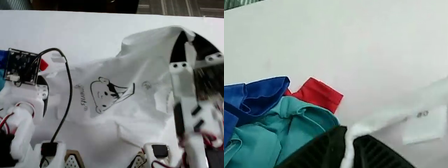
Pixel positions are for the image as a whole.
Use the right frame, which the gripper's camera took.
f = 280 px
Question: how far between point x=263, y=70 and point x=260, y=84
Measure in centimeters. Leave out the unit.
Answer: 6.1

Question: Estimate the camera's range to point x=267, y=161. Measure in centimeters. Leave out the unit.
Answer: 34.4

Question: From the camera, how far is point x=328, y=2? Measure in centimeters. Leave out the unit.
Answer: 52.4

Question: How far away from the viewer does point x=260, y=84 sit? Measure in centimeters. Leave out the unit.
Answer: 42.9

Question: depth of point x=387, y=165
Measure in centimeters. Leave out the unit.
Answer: 10.1

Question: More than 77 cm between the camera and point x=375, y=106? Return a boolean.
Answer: false

